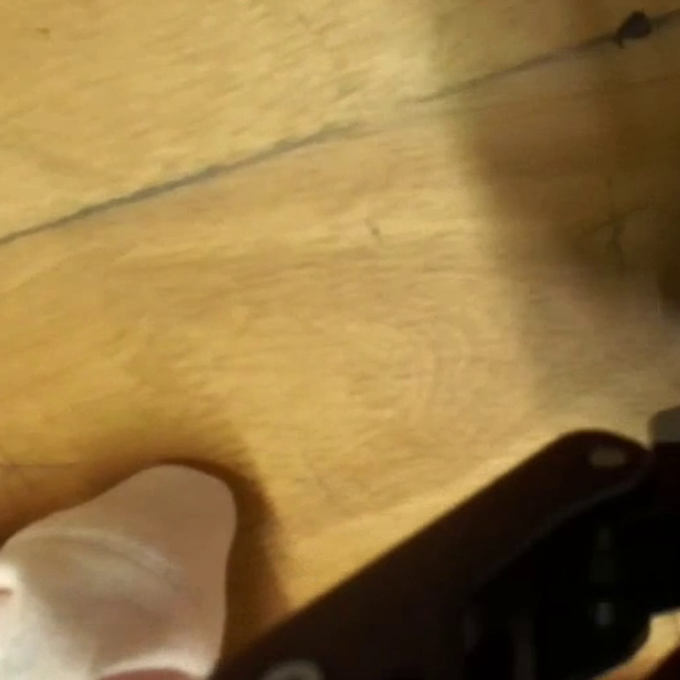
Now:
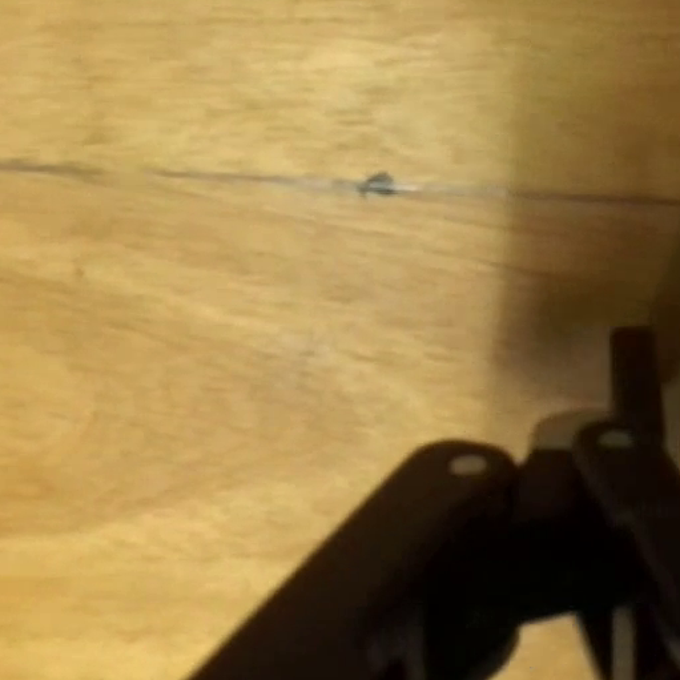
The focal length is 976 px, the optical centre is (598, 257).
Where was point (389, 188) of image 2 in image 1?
[644, 27]
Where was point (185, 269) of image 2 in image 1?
[472, 190]
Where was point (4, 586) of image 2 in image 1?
hidden
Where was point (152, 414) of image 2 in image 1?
[491, 345]
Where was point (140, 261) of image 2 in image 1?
[427, 198]
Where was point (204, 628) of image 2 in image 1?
hidden
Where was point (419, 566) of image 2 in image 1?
on the gripper
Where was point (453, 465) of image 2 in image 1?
on the gripper
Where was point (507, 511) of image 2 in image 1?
on the gripper
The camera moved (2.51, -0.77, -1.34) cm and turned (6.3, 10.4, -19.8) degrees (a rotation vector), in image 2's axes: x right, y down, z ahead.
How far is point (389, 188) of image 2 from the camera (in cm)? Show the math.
Same point in image 1: (644, 27)
Lens distortion: small
With the camera's turn undone = (644, 27) rotated by (-6.3, -10.4, 19.8) degrees = (526, 134)
Parallax in x = 526 - 389 = 137 px
Pixels from centre = 526 - 598 = -72 px
Depth = (focal length * move right - pixels from centre * move ahead) / parallax = (976 * 2.51 - (-72) * (-1.34)) / 137 = (2449.76 - 96.48) / 137 = 2353.28 / 137 = 17.2 cm
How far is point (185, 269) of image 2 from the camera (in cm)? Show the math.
Same point in image 1: (472, 190)
Lens distortion: small
With the camera's turn undone = (472, 190) rotated by (-6.3, -10.4, 19.8) degrees = (303, 224)
Parallax in x = 303 - 185 = 118 px
Pixels from centre = 303 - 598 = -295 px
Depth = (focal length * move right - pixels from centre * move ahead) / parallax = (976 * 2.51 - (-295) * (-1.34)) / 118 = (2449.76 - 395.3) / 118 = 2054.46 / 118 = 17.4 cm
